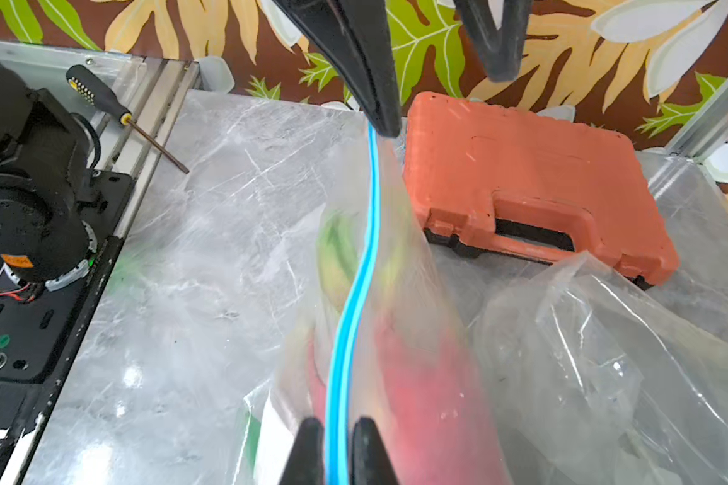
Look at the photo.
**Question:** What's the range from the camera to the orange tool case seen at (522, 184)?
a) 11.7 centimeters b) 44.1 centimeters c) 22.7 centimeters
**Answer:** b) 44.1 centimeters

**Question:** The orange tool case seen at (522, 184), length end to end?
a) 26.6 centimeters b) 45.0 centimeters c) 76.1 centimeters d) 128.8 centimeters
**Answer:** a) 26.6 centimeters

